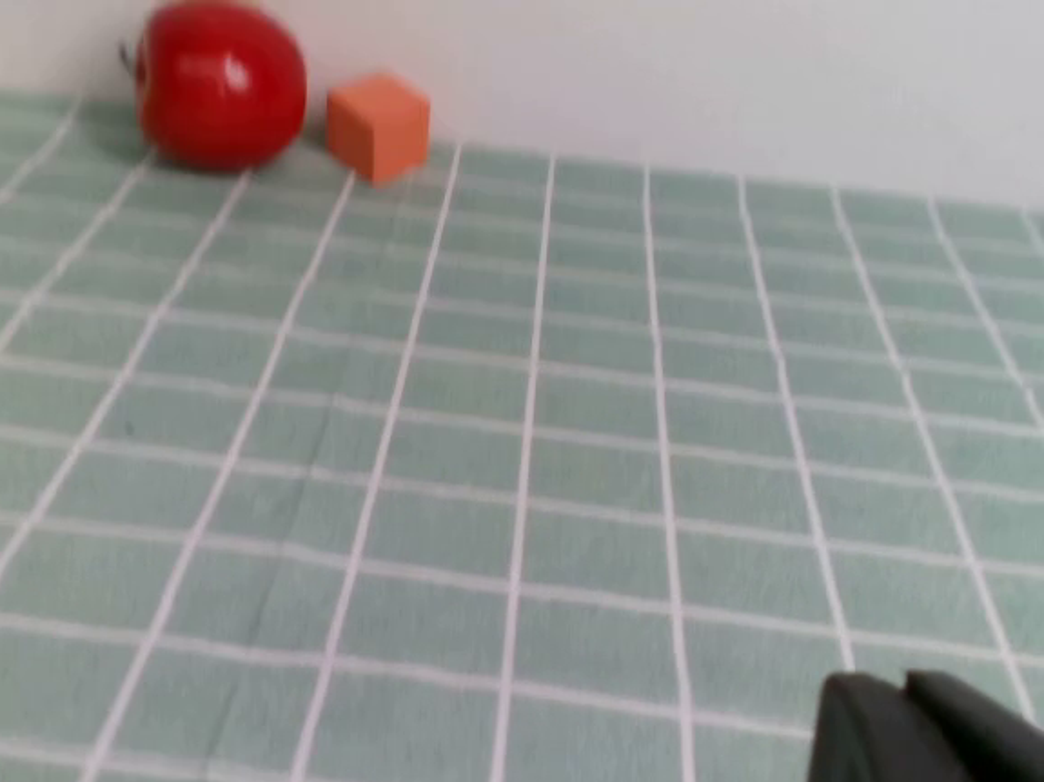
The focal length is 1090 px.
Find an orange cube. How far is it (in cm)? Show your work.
Position in the image: (376, 117)
Opposite edges: (378, 75), (378, 184)
Size in pixels = 184 − 75 = 109 px
Real size ≈ 5.3 cm
Depth = focal length × real size / size in pixels = 1090 × 5.3 / 109 = 53.0 cm
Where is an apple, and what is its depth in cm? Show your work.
Position in the image: (218, 71)
Opposite edges: (135, 85), (305, 85)
Size in pixels = 305 − 135 = 170 px
Real size ≈ 7.4 cm
Depth = focal length × real size / size in pixels = 1090 × 7.4 / 170 = 47.4 cm
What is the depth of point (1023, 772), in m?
0.092
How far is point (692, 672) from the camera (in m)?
0.294
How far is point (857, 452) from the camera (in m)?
0.376
